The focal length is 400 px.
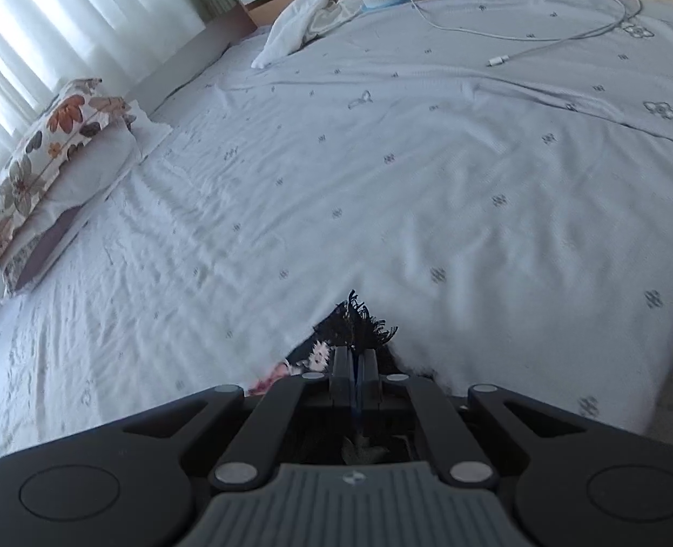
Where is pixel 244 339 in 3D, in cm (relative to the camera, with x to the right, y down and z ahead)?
(-8.8, 6.3, 37.9)

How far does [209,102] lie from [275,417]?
1.124 meters

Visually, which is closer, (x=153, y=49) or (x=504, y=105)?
(x=504, y=105)

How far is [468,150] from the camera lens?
35.3cm

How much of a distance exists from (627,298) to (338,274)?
0.775ft

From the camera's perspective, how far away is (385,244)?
0.346 m

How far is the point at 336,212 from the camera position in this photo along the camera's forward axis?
41.1 centimetres

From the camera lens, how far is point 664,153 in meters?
0.232

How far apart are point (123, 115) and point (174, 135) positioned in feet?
0.731

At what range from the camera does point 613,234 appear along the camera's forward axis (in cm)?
22.9

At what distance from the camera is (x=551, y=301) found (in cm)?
23.4

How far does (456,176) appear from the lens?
342mm

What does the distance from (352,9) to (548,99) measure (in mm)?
674

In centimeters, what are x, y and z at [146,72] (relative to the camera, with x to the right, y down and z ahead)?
(-78.1, -80.3, 135.8)

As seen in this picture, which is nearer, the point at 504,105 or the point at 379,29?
the point at 504,105

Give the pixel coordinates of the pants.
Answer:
(354, 315)

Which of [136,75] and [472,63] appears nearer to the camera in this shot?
[472,63]

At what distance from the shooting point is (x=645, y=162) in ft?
0.785
